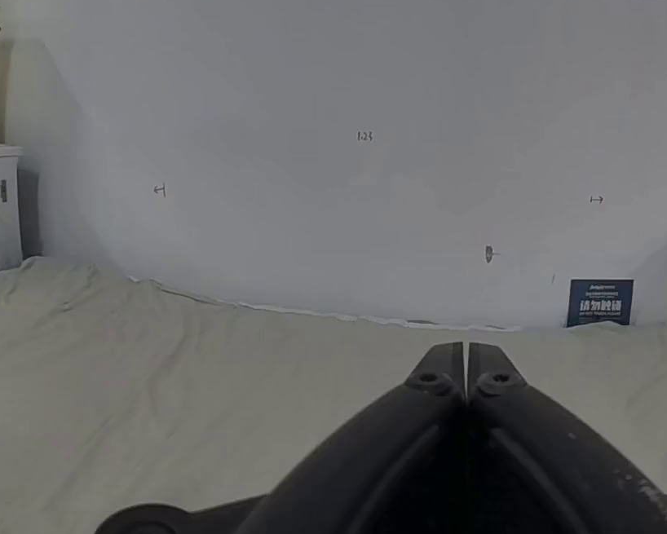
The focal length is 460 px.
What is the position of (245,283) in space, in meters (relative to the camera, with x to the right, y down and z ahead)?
(-0.258, 0.053, 1.366)

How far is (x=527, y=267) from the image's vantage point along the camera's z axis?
3.693ft

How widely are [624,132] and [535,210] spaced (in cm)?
31.3

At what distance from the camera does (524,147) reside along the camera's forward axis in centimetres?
104.9

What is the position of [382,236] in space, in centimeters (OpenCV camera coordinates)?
(12.8, -8.0, 121.1)

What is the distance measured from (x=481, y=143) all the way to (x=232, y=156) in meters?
0.686

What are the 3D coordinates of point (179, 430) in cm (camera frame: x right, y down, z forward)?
(-25.0, 26.0, 70.5)

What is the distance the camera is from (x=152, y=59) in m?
1.291

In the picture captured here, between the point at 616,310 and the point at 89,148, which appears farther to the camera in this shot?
the point at 89,148

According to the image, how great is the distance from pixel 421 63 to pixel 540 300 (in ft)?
2.279

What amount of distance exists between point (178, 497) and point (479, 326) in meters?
0.874

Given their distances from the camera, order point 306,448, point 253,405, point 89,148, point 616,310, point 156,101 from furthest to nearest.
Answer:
point 89,148 → point 156,101 → point 616,310 → point 253,405 → point 306,448

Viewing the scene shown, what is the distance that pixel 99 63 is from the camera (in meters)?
1.361

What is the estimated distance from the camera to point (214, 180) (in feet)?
4.321

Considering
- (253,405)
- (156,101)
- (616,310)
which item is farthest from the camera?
(156,101)

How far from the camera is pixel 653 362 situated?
813mm

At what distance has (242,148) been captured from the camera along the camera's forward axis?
126.7 cm

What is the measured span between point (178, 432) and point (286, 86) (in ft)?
2.904

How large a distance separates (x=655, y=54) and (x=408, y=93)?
66.9 cm

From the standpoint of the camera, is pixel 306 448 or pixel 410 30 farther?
pixel 410 30

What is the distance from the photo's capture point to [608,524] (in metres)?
0.050

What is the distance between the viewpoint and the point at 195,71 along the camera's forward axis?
49.43 inches

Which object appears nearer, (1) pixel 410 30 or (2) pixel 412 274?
(1) pixel 410 30
